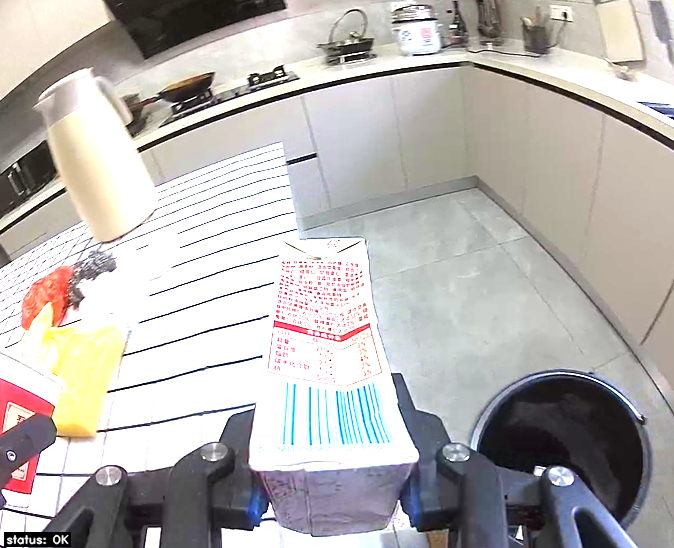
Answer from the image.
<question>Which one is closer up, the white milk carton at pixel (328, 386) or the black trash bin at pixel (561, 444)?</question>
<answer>The white milk carton.</answer>
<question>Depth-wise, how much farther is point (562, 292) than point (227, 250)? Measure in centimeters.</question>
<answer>92.5 cm.</answer>
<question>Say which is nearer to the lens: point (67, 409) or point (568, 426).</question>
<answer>Point (67, 409).</answer>
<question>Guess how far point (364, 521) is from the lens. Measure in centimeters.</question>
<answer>8.2 cm.</answer>
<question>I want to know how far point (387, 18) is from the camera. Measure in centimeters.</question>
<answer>177.7 cm.</answer>
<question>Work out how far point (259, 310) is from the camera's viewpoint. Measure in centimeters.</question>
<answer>28.2 cm.</answer>
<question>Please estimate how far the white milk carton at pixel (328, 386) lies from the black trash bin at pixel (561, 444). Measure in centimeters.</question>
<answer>53.5 cm.</answer>
